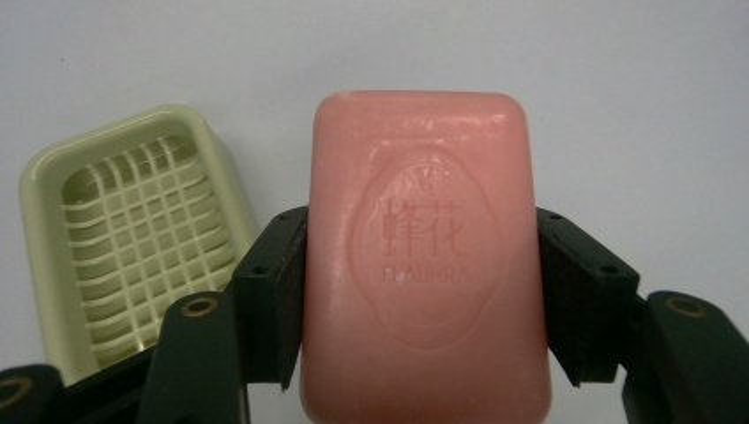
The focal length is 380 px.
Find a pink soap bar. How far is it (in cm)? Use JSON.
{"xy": [424, 338], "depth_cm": 6.8}
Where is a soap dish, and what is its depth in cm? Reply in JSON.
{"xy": [138, 219], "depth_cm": 18.1}
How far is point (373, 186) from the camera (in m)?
0.07
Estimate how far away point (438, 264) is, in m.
0.07
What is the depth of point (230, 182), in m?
0.17
